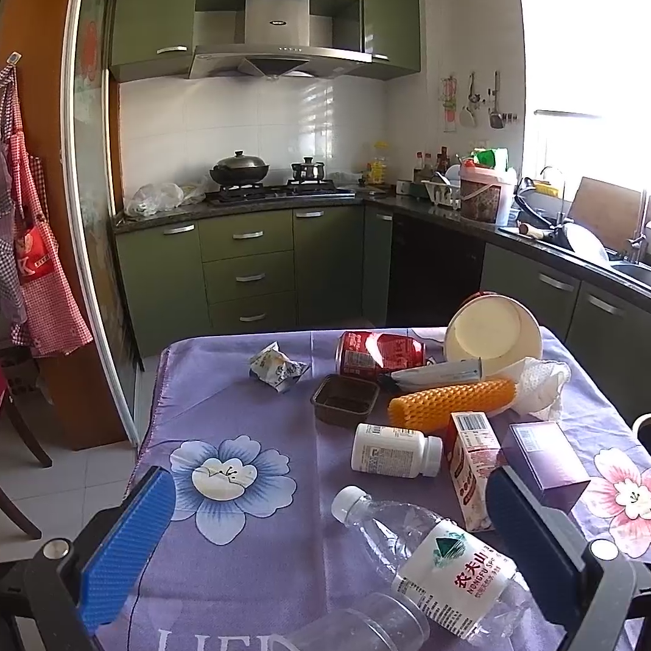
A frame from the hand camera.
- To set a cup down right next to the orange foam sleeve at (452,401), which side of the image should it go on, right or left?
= right
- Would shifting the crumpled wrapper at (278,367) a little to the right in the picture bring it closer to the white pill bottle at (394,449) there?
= yes
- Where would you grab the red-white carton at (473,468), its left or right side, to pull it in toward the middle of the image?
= left
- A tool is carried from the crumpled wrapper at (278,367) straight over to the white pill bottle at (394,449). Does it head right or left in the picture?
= right
